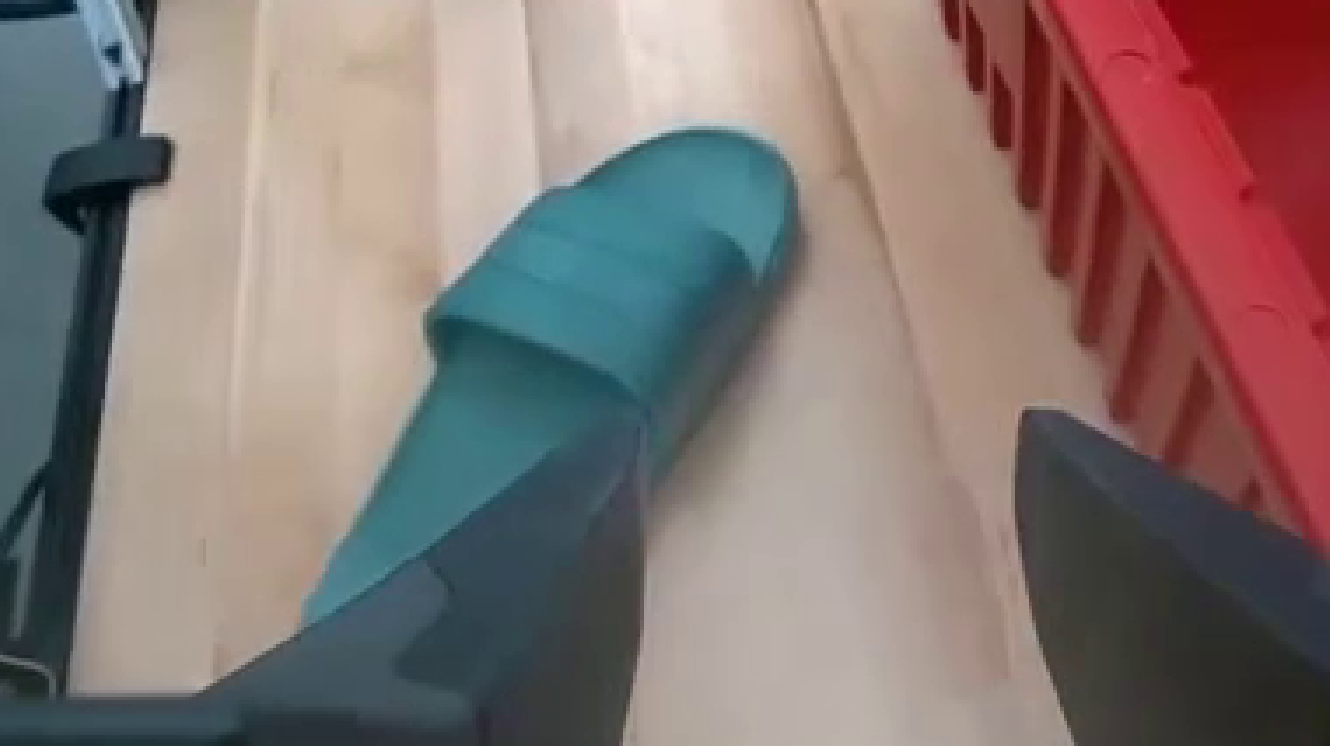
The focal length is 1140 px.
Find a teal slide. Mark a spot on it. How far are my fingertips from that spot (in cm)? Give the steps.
Where the fingertips would meet: at (852, 448), depth ≈ 10.9 cm
Teal slide: at (589, 327), depth ≈ 38.3 cm
Forward = object depth - fingertip depth = 38.3 - 10.9 = 27.4 cm
Right of the fingertips ≈ -6.2 cm
Down from the fingertips ≈ 0.6 cm
Distance = √(forward² + right² + down²) = √(27.4² + (-6.2)² + 0.6²) = 28.1 cm
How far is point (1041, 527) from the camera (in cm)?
9.9
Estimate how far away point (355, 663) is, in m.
0.06
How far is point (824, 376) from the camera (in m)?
0.43
